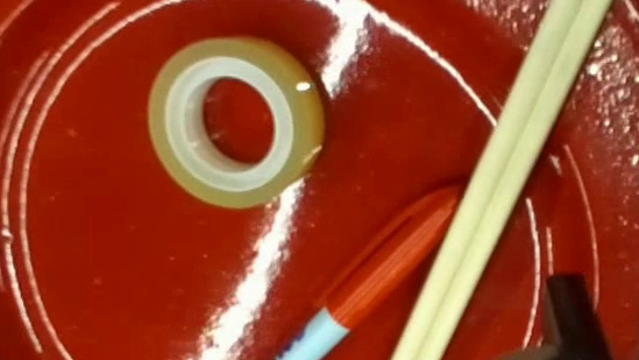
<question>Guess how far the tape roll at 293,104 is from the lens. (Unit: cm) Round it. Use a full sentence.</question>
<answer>From the lens, the tape roll at 293,104 is about 23 centimeters away.</answer>
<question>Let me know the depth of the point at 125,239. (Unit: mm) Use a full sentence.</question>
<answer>The distance from the camera to the point at 125,239 is 270 millimeters.</answer>
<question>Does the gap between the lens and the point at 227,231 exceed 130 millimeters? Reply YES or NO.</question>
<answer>YES.</answer>
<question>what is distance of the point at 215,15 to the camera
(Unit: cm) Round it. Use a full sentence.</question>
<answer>Seen from the camera, the point at 215,15 lies at a depth of 24 centimeters.</answer>
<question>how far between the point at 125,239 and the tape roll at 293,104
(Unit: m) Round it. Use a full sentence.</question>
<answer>Going straight from the point at 125,239 to the tape roll at 293,104 covers 0.07 meters.</answer>
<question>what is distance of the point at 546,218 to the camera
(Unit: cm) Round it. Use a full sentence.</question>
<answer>The z-distance from the camera to the point at 546,218 is 23 centimeters.</answer>
